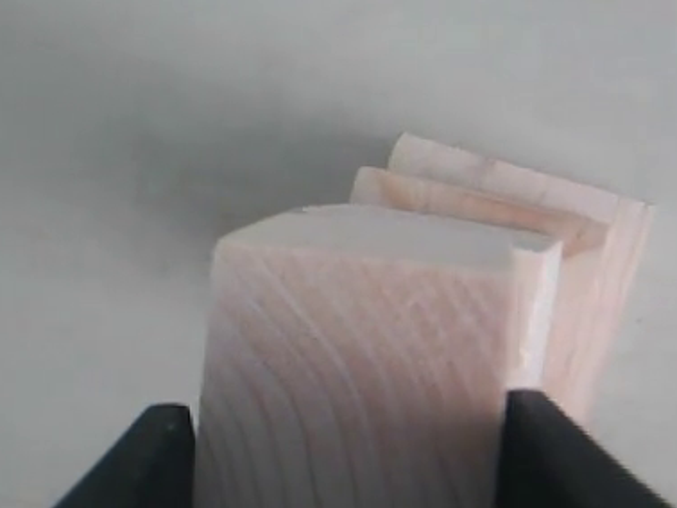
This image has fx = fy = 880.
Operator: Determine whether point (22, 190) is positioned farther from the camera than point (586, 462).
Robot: Yes
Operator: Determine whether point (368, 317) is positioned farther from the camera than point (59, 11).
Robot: No
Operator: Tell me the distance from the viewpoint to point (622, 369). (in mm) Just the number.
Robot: 334
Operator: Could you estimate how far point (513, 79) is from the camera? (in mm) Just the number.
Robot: 341
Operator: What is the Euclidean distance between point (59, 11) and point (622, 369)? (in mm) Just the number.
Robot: 285
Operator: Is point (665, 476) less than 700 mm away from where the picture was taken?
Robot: Yes
